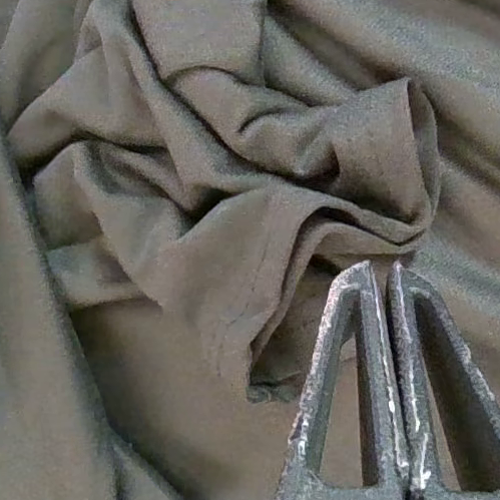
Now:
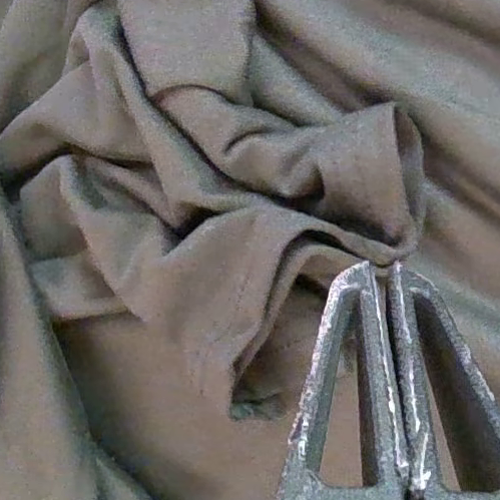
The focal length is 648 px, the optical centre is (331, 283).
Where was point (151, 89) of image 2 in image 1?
[164, 72]
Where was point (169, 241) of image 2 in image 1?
[184, 224]
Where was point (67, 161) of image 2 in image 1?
[81, 147]
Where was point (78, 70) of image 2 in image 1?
[90, 56]
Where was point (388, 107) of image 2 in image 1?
[401, 83]
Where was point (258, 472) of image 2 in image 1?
[275, 455]
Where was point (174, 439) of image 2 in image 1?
[191, 423]
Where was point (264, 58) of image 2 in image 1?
[275, 39]
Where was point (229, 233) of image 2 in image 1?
[244, 215]
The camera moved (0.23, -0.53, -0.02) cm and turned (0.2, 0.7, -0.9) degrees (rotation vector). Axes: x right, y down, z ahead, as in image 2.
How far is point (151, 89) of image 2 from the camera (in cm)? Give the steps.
Same point in image 1: (164, 72)
Lens distortion: small
Corrected for the turn = (164, 72) rotated by (-0.2, -0.7, 0.9) degrees = (159, 71)
Shift in y = 71 - 89 = -18 px
Pixels from centre = 71 - 283 = -212 px
Depth = (focal length * move down - pixels from centre * move ahead) / shift = (648 * (-0.53) - (-212) * (-0.02)) / (-18) = (-343.44 - 4.24) / (-18) = -347.68 / (-18) = 19.3 cm
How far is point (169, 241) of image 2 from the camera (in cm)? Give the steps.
Same point in image 1: (184, 224)
Lens distortion: small
Corrected for the turn = (184, 224) rotated by (-0.2, -0.7, 0.9) degrees = (177, 224)
Shift in y = 224 - 241 = -17 px
Pixels from centre = 224 - 283 = -59 px
Depth = (focal length * move down - pixels from centre * move ahead) / shift = (648 * (-0.53) - (-59) * (-0.02)) / (-17) = (-343.44 - 1.18) / (-17) = -344.62 / (-17) = 20.3 cm
